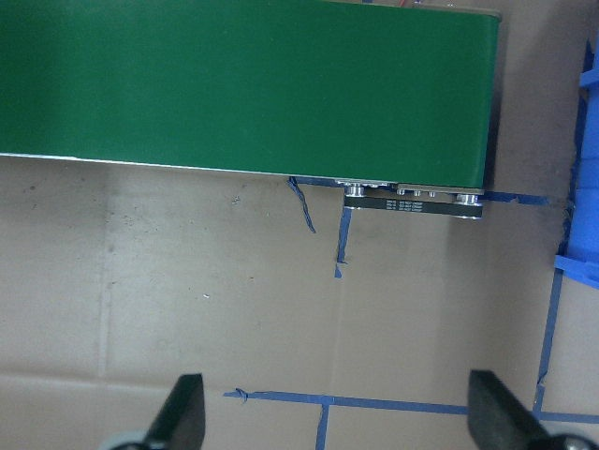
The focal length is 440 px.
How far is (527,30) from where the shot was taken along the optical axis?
1.466 ft

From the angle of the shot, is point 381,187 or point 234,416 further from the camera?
point 234,416

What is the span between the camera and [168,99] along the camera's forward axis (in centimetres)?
37.9

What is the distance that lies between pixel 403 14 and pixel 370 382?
1.209ft

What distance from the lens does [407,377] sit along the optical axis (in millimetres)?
479

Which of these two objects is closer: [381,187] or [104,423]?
[381,187]

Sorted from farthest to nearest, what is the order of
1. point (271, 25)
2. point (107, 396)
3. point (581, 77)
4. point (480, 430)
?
1. point (107, 396)
2. point (581, 77)
3. point (271, 25)
4. point (480, 430)

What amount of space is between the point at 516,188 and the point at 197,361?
389 mm

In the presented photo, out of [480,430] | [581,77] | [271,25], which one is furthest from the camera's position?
[581,77]

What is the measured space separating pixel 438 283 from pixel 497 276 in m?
0.064

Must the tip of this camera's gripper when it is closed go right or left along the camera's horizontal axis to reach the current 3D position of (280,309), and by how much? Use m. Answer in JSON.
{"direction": "left", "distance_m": 0.035}

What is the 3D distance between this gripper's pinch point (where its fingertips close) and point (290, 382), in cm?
33.8

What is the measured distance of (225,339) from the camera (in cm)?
47.2

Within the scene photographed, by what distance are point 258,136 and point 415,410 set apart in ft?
1.122

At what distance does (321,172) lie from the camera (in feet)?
1.262

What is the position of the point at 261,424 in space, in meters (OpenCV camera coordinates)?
(-0.044, 0.220, 0.481)

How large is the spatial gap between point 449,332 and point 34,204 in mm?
463

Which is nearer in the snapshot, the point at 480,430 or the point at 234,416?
the point at 480,430

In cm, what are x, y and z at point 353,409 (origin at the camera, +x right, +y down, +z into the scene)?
(5.7, 20.3, 48.1)

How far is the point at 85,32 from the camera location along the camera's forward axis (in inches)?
14.69

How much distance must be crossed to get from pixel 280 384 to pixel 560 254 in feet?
1.097

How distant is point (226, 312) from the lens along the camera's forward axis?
0.469 m

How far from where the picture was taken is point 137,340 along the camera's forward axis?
0.470 metres

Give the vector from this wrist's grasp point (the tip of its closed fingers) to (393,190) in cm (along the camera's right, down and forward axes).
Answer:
(7.3, -8.9, 24.1)

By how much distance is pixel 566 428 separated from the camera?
1.601 ft

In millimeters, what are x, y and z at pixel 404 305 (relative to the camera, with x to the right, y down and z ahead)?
(112, 87, 472)

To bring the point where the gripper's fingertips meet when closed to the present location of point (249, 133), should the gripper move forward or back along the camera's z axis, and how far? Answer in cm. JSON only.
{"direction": "forward", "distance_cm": 22.1}
